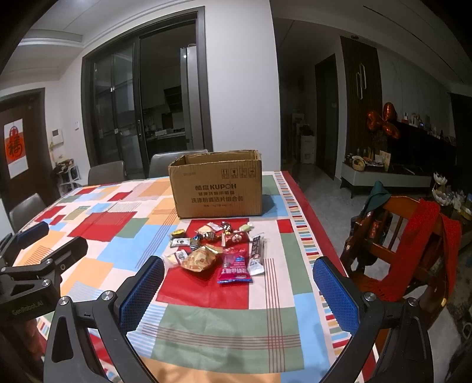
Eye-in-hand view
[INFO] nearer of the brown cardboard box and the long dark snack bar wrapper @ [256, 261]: The long dark snack bar wrapper
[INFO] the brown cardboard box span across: 227 mm
